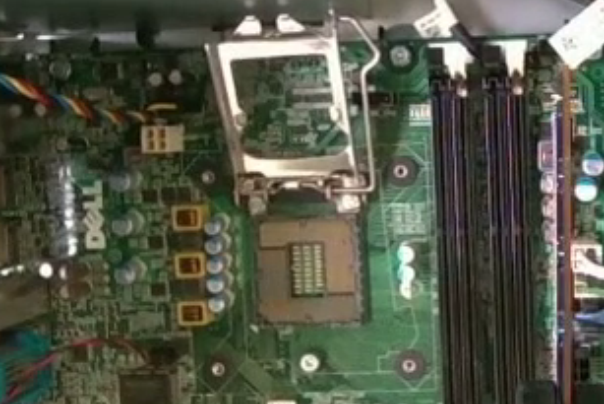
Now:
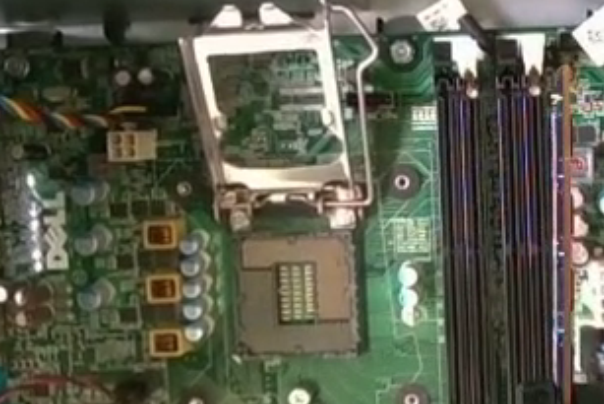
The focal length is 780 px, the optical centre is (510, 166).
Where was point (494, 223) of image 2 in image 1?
[482, 207]
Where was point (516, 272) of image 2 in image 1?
[501, 251]
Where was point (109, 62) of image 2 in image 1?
[142, 64]
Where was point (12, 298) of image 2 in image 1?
[57, 273]
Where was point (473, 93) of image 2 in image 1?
[463, 93]
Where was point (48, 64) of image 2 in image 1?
[87, 66]
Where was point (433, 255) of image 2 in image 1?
[428, 236]
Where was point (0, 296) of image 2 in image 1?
[47, 272]
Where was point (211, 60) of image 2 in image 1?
[233, 63]
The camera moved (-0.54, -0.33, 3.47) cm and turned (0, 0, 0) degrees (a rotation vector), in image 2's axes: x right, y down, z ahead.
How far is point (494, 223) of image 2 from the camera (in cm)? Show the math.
Same point in image 1: (482, 207)
Lens distortion: small
Without the rotation = (482, 207) rotated by (0, 0, 0) degrees = (482, 207)
Disparity in y = 207 - 223 = -16 px
Pixels from centre = 207 - 166 = 41 px
Depth = (focal length × move down - pixels from centre × move ahead) / disparity = (780 × (-0.33) - 41 × 3.47) / (-16) = (-257.4 - 142.27) / (-16) = -399.67 / (-16) = 25.0 cm
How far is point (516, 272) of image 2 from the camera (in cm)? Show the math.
Same point in image 1: (501, 251)
Lens distortion: small
Without the rotation = (501, 251) rotated by (0, 0, 0) degrees = (501, 251)
Disparity in y = 251 - 272 = -21 px
Pixels from centre = 251 - 166 = 85 px
Depth = (focal length × move down - pixels from centre × move ahead) / disparity = (780 × (-0.33) - 85 × 3.47) / (-21) = (-257.4 - 294.95) / (-21) = -552.35 / (-21) = 26.3 cm
